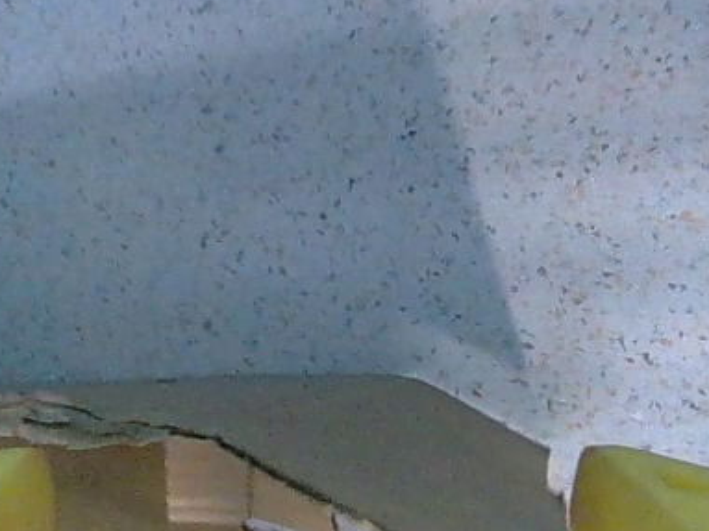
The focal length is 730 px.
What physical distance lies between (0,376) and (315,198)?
0.150m

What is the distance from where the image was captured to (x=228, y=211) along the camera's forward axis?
272 millimetres

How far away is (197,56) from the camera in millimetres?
284

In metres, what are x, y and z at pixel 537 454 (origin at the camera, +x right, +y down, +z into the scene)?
(0.056, 0.058, 0.232)

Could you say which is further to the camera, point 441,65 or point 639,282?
point 441,65

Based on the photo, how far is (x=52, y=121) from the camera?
298mm

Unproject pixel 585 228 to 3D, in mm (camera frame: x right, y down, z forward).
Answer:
(74, -12, 240)

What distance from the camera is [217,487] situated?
259 mm

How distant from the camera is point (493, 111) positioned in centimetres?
25.1

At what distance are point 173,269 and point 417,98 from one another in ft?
0.367

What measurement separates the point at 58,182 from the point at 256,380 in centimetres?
12.8

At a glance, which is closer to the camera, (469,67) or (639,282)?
(639,282)

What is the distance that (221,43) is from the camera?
281 millimetres

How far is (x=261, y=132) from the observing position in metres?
0.273

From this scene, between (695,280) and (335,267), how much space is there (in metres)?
0.115

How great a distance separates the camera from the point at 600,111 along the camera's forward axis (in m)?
0.243

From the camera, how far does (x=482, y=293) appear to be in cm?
24.6

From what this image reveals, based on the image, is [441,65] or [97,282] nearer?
[441,65]

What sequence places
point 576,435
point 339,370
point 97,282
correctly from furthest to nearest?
1. point 97,282
2. point 339,370
3. point 576,435

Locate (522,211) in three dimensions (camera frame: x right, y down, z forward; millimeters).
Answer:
(56, -18, 245)

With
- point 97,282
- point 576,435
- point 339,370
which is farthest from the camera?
point 97,282

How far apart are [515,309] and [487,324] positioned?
0.033 ft
